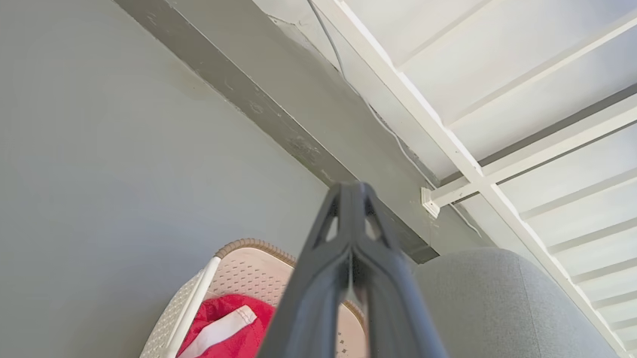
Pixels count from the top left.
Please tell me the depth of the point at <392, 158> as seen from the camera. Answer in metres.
It's roughly 1.042 metres from the lens.
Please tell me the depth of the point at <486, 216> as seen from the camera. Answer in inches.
51.4 inches or so.
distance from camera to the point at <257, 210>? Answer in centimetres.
Its depth is about 69.1 centimetres.
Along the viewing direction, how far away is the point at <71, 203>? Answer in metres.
I'd estimate 0.473 metres.
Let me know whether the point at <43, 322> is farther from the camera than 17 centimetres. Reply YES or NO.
YES
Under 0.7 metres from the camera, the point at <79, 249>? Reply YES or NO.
YES
